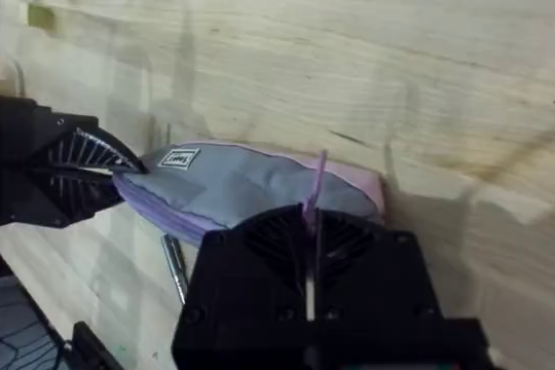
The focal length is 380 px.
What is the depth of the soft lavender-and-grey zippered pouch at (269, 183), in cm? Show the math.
True size: about 17.2 cm
Endpoints: (127, 202), (369, 171)
Apparent size = sqrt((369 - 127)^2 + (202 - 171)^2) = 244 px
Depth = focal length * true size / apparent size = 380 * 17.2 / 244 = 26.8 cm
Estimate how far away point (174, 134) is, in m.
0.400
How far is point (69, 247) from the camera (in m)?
0.575
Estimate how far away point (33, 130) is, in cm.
28.1
